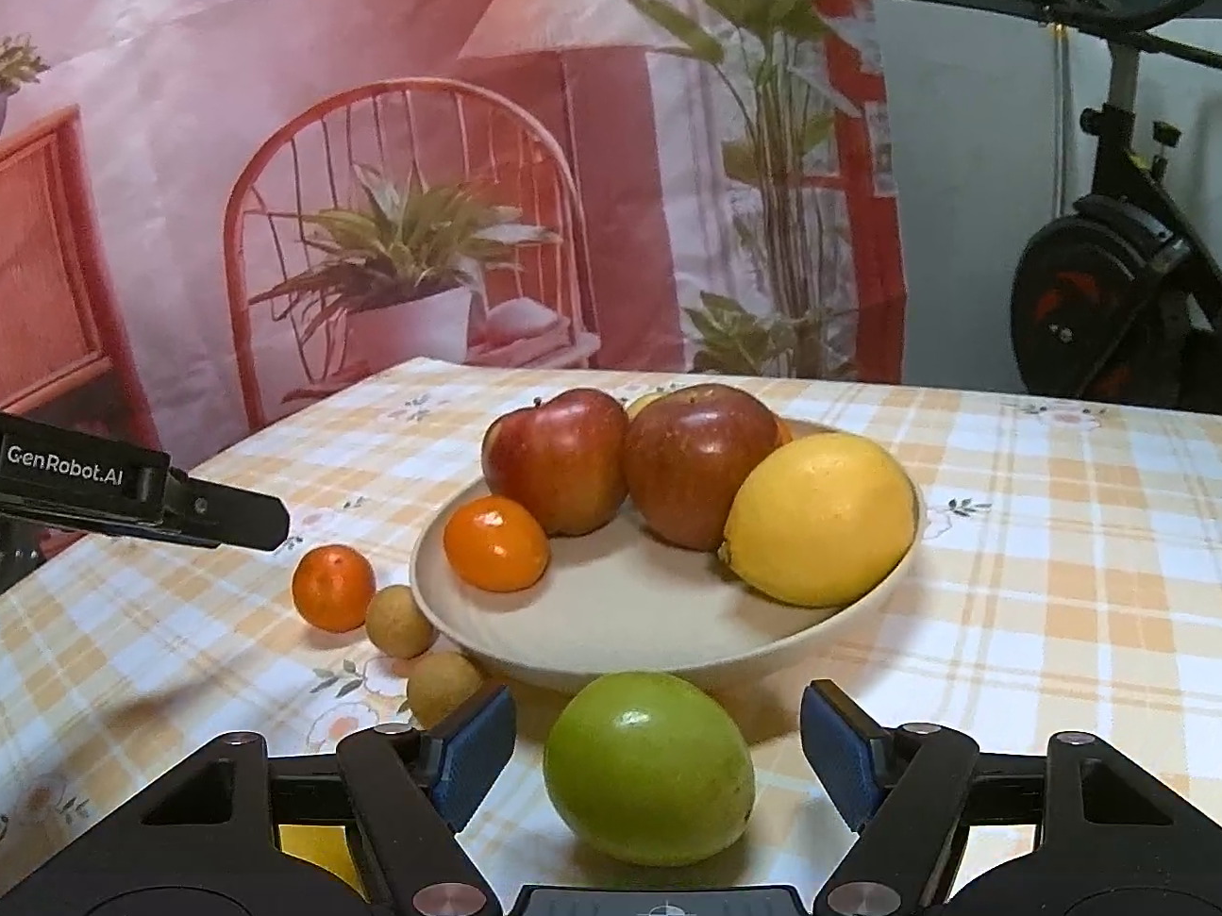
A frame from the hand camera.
Counting pixel rows from the top of the image, which of the green fruit at 645,761 or the lemon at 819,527 has the higher row index? the green fruit
Which side of the photo is the lemon not on, left or right? left
Assuming the lemon and the green fruit at 645,761 were identical in real size, which would cover fewer pixels, the lemon or the green fruit at 645,761? the lemon
